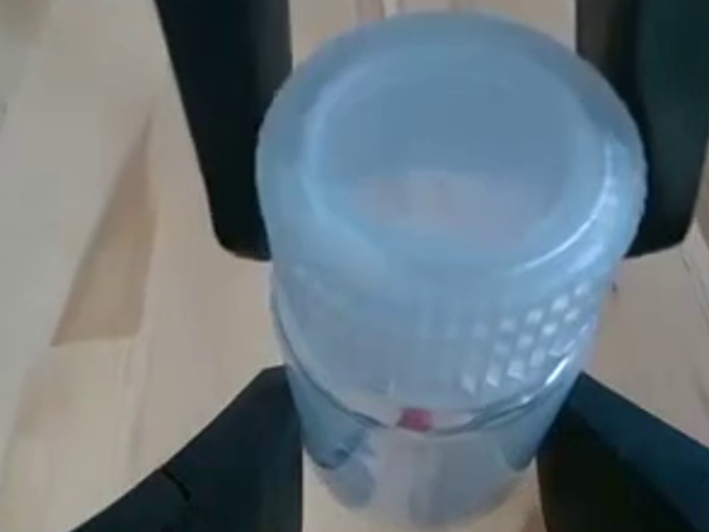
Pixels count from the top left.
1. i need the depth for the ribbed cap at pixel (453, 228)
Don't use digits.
Sixty-three millimetres.
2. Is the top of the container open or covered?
Covered
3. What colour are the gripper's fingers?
Black
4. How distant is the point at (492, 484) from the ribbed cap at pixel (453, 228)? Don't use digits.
Forty-three millimetres.
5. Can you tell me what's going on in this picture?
A translucent, pale bluish plastic container with a textured band sits between black gripper fingers above a light wooden surface.
